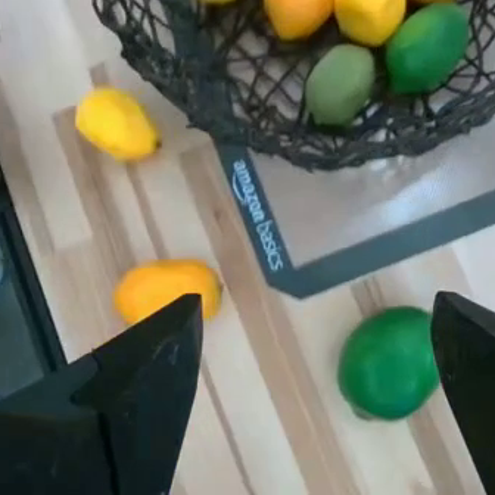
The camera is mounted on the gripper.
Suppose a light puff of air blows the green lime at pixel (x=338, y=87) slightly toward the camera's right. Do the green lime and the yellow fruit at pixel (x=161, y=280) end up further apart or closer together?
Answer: Further apart
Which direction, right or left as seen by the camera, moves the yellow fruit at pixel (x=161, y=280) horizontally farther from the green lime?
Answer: Left
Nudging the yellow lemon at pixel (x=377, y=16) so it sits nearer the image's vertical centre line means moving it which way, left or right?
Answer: Left
